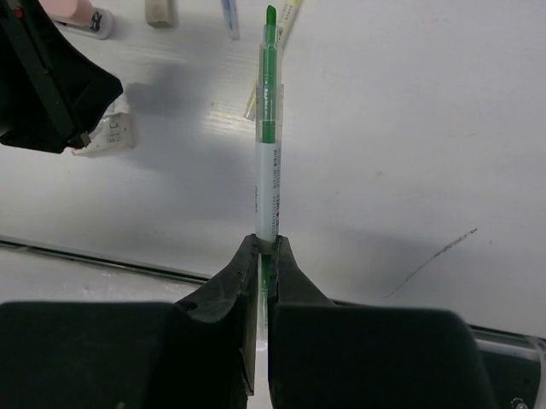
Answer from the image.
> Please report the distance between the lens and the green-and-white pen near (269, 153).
0.125 meters or so.
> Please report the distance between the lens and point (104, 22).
0.293 meters or so.
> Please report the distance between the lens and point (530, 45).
0.262 meters or so.
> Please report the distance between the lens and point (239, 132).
0.297 meters or so.
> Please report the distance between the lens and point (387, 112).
0.280 meters or so.
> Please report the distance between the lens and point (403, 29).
0.271 meters or so.
